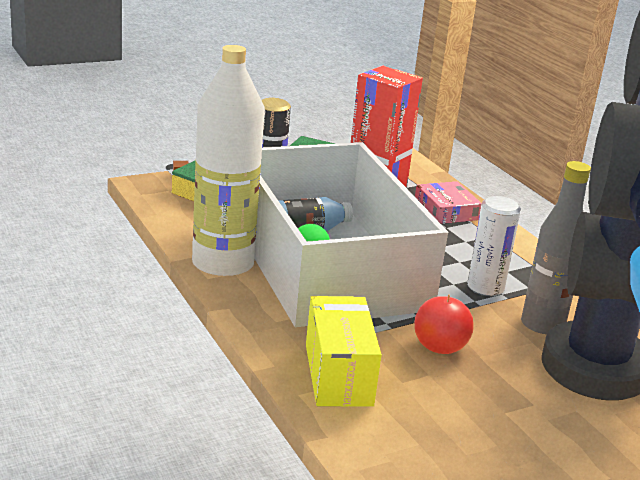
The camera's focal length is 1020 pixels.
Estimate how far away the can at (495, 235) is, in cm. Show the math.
Real size ≈ 14.0 cm
Edge pixels: (483, 295), (503, 197)
Size in the image = √((503 - 483)² + (295 - 197)²) = 100 px
Depth = focal length × real size / size in the image = 1020 × 14.0 / 100 = 142.8 cm
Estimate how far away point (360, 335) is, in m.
1.177
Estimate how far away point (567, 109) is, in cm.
316.2
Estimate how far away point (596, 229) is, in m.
1.179
